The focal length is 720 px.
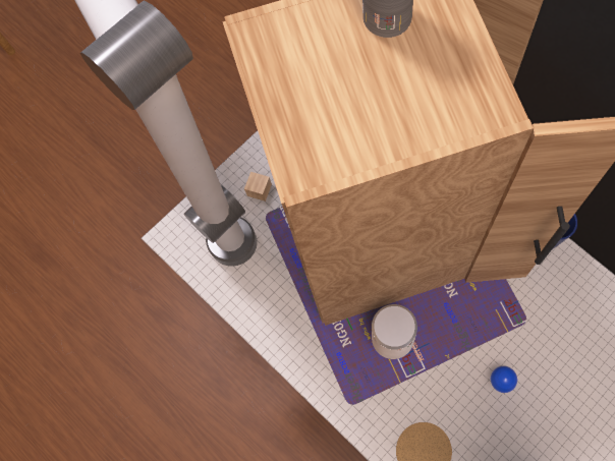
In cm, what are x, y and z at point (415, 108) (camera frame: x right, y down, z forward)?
(11.2, -12.6, 74.1)

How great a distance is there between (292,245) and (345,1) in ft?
2.020

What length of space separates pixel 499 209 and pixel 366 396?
464 mm

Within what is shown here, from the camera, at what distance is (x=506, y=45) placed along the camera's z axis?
0.885m

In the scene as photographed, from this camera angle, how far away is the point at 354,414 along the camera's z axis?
1.229 m

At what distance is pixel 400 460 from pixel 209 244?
501 mm

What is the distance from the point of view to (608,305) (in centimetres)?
124.8

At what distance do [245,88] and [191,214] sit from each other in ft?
1.417

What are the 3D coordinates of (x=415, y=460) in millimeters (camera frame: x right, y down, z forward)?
(180, 383, 1192)

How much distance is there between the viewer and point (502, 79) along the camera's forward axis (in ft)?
2.438

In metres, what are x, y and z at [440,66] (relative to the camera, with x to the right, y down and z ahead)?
(0.140, -0.173, 0.754)

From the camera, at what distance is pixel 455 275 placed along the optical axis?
1238mm

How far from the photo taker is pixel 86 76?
2594 millimetres

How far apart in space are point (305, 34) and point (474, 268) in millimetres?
568

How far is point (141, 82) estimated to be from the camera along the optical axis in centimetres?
65.6

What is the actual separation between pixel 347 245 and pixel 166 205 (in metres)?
1.604

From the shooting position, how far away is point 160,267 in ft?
7.688

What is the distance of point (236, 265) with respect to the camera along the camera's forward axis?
4.349 feet
